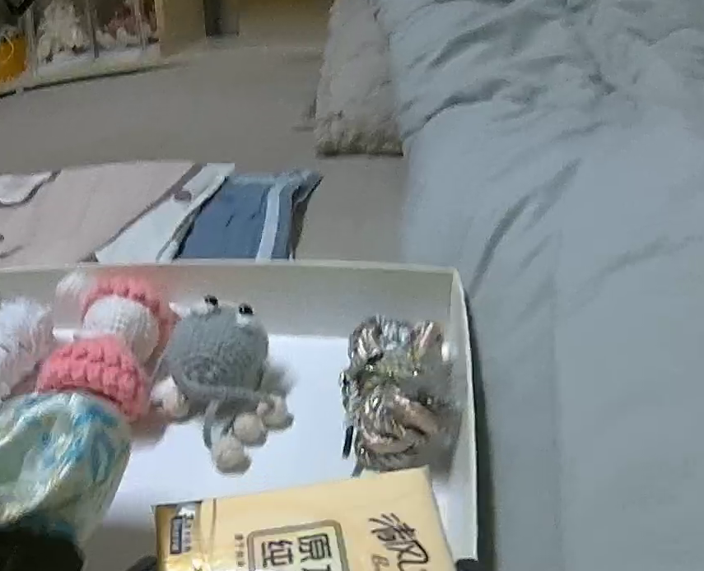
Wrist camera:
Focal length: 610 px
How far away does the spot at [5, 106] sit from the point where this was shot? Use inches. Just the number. 40.2
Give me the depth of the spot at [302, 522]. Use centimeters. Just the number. 12.0
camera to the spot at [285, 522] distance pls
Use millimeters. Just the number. 120
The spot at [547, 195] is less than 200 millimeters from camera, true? no
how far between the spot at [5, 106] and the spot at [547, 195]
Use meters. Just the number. 1.071
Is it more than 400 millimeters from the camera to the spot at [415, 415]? no
